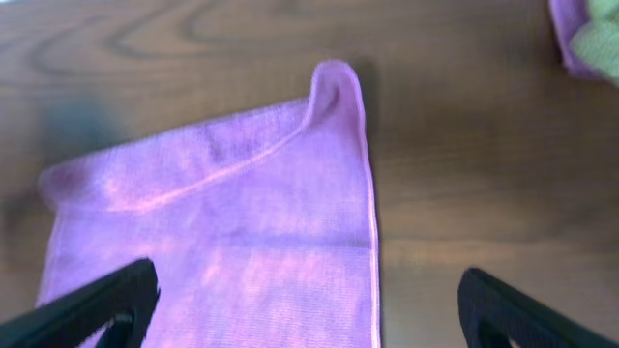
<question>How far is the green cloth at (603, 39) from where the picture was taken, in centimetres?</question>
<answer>Approximately 19.9 cm</answer>
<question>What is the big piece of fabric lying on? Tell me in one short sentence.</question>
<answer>The fabric is lying on a brown wooden surface.</answer>
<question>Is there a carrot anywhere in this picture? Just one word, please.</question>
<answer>No</answer>
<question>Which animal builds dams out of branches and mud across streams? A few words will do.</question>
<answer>The beaver</answer>
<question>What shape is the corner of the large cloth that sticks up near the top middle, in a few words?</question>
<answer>A rounded, raised peak</answer>
